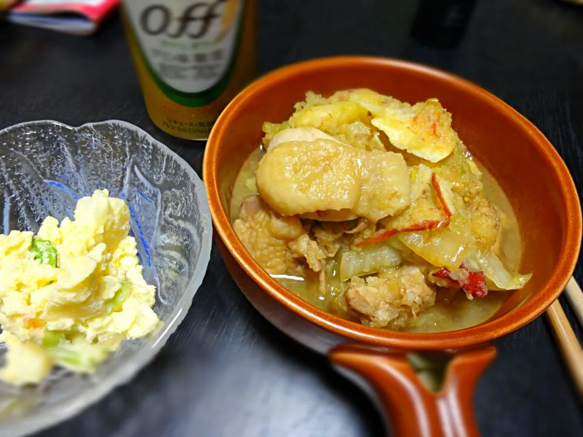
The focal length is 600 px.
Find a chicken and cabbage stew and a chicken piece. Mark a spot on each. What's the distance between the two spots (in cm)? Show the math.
Chicken and cabbage stew: at (379, 215), depth ≈ 25.1 cm
Chicken piece: at (332, 179), depth ≈ 24.4 cm
Offset across the image ≈ 2.5 cm
Depth offset = 25.1 - 24.4 = 0.7 cm
Distance = sqrt(offset across the image^2 + depth offset^2) = sqrt(2.5^2 + 0.7^2) = 2.6 cm
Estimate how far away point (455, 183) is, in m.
0.27
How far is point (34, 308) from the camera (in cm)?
23.0
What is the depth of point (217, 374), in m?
0.26
